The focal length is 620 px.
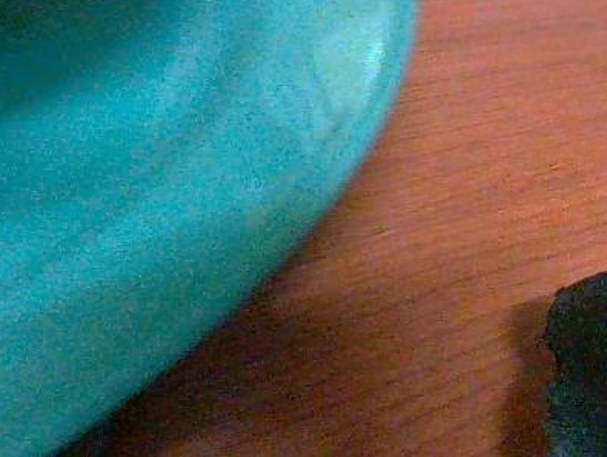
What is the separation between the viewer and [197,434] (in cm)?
9.5

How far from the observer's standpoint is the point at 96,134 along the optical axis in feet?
0.33

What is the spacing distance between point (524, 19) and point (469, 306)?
0.12 metres

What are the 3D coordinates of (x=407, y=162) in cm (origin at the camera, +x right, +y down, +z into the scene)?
(2.4, -1.5, 14.3)

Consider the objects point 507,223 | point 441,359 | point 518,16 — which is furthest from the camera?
point 518,16

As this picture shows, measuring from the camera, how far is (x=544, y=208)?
0.462 ft

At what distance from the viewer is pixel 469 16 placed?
0.19m

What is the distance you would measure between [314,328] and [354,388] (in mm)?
13

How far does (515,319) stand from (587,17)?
0.419 feet

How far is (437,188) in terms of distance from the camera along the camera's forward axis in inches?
5.48

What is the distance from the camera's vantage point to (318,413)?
0.330 feet

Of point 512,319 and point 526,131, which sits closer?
point 512,319

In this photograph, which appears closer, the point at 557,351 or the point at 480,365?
the point at 557,351

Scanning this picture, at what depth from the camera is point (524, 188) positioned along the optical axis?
0.14 m

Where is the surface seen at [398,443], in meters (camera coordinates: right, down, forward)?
(0.015, 0.035, 0.100)

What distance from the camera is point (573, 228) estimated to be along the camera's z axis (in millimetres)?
138

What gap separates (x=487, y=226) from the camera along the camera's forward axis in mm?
134

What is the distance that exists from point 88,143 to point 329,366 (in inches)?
2.15

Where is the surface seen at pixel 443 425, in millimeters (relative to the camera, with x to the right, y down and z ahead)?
(23, 33, 103)

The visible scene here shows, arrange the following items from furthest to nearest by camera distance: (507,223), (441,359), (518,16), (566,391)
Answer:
(518,16) > (507,223) > (441,359) > (566,391)

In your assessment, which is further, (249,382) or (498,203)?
(498,203)

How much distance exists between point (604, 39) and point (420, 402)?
0.14 m
